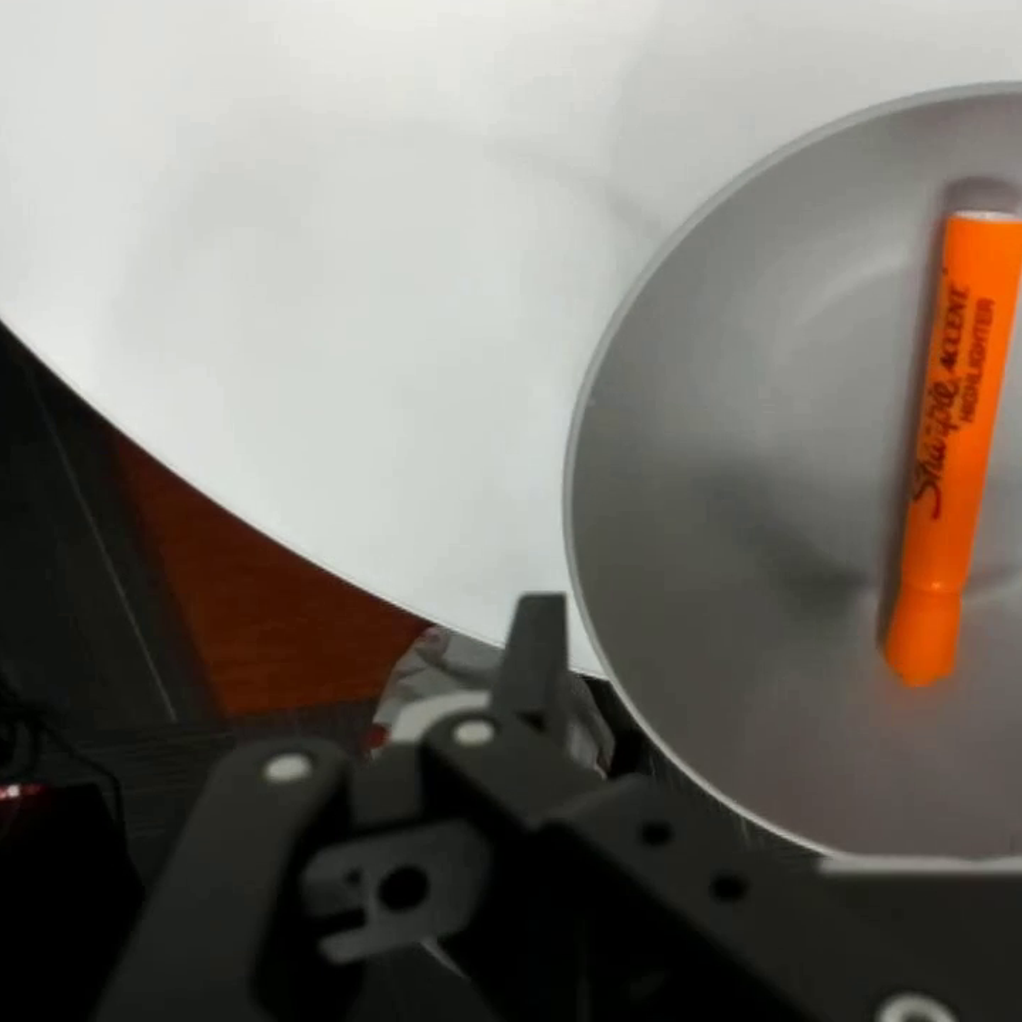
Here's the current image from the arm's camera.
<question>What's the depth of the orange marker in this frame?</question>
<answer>I'd say 0.227 meters.</answer>
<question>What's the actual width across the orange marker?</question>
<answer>About 0.017 meters.</answer>
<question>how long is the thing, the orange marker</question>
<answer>That's around 0.119 meters.</answer>
